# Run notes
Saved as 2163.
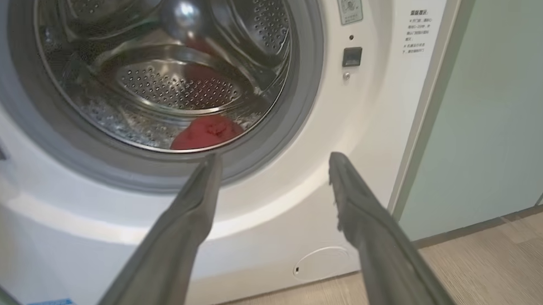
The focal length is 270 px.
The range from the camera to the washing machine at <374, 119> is 34 cm.
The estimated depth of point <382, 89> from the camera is 32 cm.
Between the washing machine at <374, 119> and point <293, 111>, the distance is 10 cm.
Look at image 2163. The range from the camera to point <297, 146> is 37 cm.
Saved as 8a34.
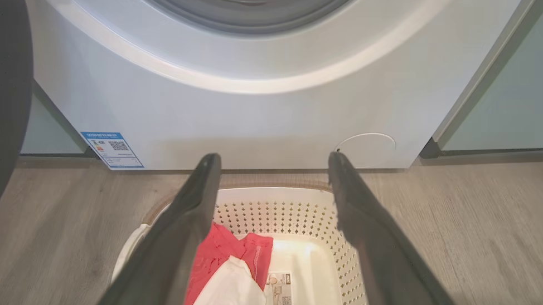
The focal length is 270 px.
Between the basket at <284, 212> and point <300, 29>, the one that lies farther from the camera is the basket at <284, 212>.
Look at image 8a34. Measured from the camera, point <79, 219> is 54 cm away.
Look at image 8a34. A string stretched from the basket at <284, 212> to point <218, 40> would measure 27 cm.
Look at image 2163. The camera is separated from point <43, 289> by 42 cm.
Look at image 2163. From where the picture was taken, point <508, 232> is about 67 cm away.
